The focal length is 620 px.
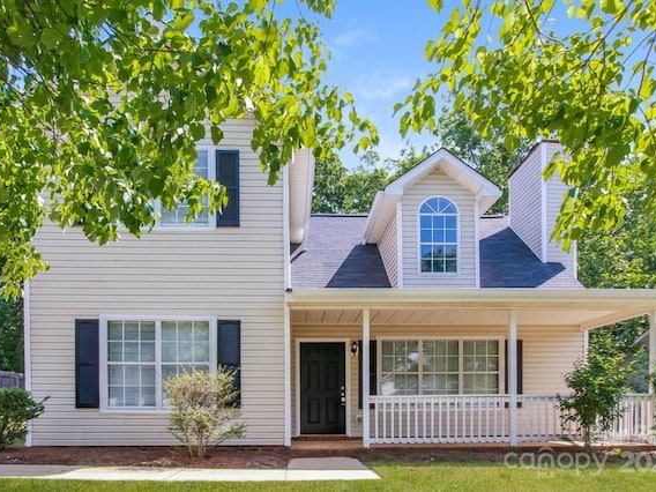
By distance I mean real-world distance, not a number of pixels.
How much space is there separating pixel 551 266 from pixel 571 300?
226 centimetres

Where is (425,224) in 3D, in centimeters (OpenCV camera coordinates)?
(174, -38, 1106)

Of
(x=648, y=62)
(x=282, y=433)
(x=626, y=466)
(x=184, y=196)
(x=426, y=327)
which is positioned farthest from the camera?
(x=426, y=327)

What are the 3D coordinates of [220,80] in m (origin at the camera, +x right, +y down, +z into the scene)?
(-0.62, -0.96, 3.60)

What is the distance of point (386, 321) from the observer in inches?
474

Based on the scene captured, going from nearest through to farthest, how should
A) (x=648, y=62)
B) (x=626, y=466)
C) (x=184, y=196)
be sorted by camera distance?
(x=648, y=62) < (x=184, y=196) < (x=626, y=466)

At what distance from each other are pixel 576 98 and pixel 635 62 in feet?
2.02

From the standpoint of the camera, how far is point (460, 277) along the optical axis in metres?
10.9

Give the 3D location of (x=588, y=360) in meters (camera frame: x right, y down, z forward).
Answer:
(4.34, 1.91, 10.30)

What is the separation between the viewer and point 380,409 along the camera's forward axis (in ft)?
37.8

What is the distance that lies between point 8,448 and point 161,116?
7.82 metres

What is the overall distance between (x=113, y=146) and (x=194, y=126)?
58.8 inches

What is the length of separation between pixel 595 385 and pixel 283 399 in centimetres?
481

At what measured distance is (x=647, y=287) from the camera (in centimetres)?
2090

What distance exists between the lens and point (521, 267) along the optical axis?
11932 mm

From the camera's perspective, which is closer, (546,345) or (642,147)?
(642,147)

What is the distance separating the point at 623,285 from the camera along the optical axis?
21643 mm

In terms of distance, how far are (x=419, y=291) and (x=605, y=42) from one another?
5584mm

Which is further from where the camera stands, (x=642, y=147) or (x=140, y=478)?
(x=140, y=478)

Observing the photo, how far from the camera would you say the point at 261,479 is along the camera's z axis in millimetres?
7319

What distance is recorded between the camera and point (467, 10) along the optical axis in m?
4.24

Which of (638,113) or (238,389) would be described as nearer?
(638,113)

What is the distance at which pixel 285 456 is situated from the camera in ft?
30.2
